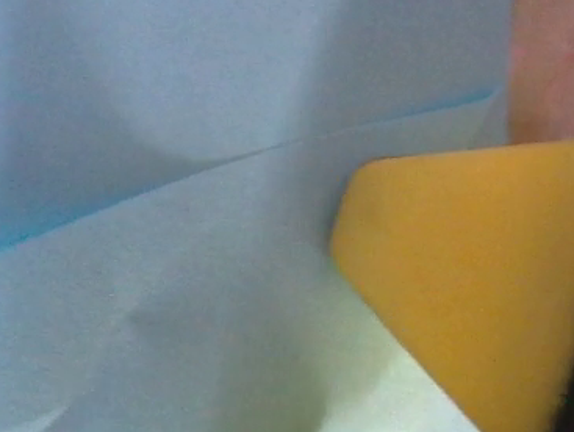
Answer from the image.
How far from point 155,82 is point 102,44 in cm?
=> That's roughly 0.7 cm.
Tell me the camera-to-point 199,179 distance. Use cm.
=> Approximately 7.6 cm.
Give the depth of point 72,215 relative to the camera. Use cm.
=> It's roughly 6.8 cm from the lens.
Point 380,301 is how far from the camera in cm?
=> It's about 7.6 cm away.
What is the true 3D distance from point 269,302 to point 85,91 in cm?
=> They're about 3.6 cm apart.
